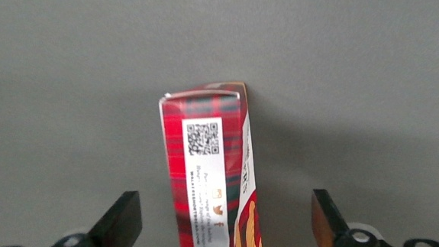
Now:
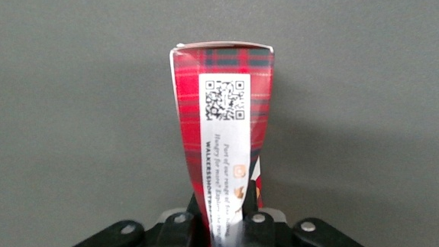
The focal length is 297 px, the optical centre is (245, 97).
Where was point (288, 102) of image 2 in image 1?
[284, 124]
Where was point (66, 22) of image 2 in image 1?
[86, 54]
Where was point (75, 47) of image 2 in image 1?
[94, 76]
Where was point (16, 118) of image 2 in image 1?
[42, 138]
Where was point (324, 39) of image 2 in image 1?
[315, 69]
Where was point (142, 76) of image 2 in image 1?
[153, 102]
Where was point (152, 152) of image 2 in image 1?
[162, 168]
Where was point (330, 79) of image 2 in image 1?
[321, 104]
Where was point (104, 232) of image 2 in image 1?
on the gripper
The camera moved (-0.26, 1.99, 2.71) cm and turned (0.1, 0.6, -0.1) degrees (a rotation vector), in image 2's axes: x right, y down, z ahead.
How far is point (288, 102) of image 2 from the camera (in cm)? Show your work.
Match in image 1: (284, 124)
Lens distortion: small
Without the rotation = (284, 124) rotated by (-0.1, -0.6, 0.1) degrees = (281, 125)
Parallax in y = 125 − 102 = 23 px
Pixels from centre = 125 − 97 = 28 px
Depth = (focal length × move down − pixels from centre × move ahead) / parallax = (297 × 1.99 − 28 × 2.71) / 23 = (591.03 − 75.88) / 23 = 515.15 / 23 = 22.4 cm
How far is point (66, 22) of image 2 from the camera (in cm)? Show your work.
Match in image 1: (86, 54)
Lens distortion: small
Without the rotation = (86, 54) rotated by (-0.1, -0.6, 0.1) degrees = (82, 54)
Parallax in y = 54 − 22 = 32 px
Pixels from centre = 54 − 97 = -43 px
Depth = (focal length × move down − pixels from centre × move ahead) / parallax = (297 × 1.99 − (-43) × 2.71) / 32 = (591.03 − (-116.53)) / 32 = 707.56 / 32 = 22.1 cm
